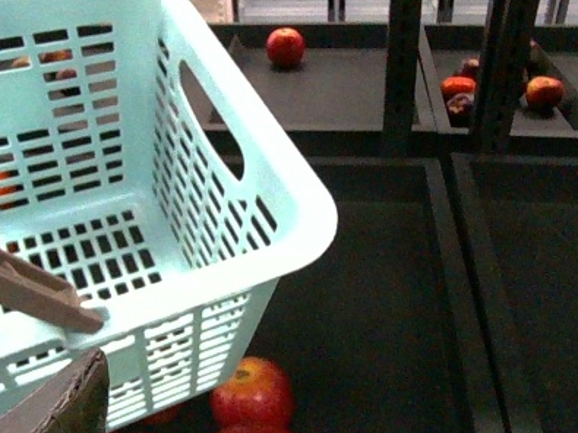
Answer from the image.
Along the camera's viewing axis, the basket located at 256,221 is 34.2 cm out.
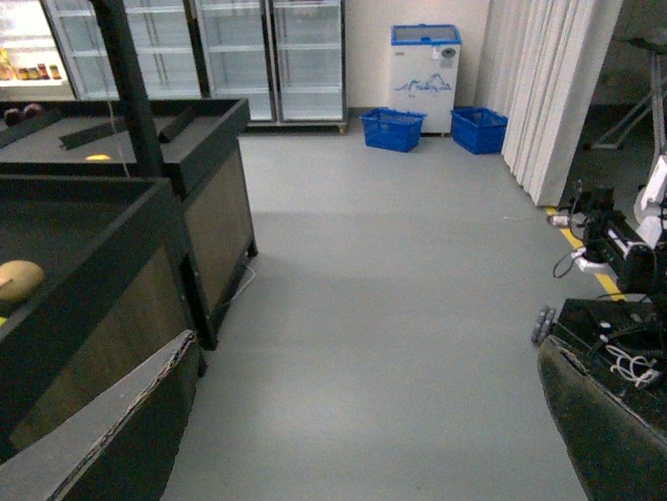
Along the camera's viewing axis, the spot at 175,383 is 8.6 cm out.
